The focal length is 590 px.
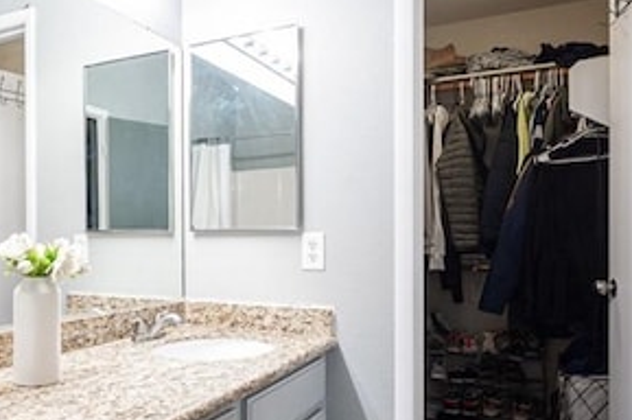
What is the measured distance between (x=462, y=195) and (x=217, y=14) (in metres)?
1.81

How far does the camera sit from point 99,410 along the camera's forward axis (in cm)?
106

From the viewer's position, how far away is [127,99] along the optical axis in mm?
2028

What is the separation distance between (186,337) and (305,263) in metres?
0.47

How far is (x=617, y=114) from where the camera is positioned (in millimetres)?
2419

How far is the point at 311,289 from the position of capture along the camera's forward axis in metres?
2.00

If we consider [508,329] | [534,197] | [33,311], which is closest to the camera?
[33,311]

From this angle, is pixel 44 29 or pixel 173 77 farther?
pixel 173 77

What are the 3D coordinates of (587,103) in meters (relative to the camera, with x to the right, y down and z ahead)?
(1.09, -0.44, 2.81)

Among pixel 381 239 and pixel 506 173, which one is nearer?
pixel 381 239

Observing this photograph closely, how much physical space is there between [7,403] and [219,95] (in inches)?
55.3

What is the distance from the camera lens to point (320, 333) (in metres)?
1.97

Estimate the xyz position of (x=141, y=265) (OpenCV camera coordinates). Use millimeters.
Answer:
(-643, 204, 2043)

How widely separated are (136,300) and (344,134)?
0.91 m

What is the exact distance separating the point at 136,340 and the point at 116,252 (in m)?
0.35

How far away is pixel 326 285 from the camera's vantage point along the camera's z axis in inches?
77.9

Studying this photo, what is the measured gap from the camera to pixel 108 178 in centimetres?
195

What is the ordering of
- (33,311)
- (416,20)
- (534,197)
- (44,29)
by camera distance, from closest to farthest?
(33,311), (44,29), (416,20), (534,197)

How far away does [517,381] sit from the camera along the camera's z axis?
3.65 meters

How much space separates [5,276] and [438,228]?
2507 millimetres

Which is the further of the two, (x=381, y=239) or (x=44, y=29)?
(x=381, y=239)

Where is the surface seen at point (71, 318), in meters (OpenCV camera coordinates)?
(-0.74, 0.33, 1.63)

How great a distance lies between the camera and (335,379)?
6.40 ft
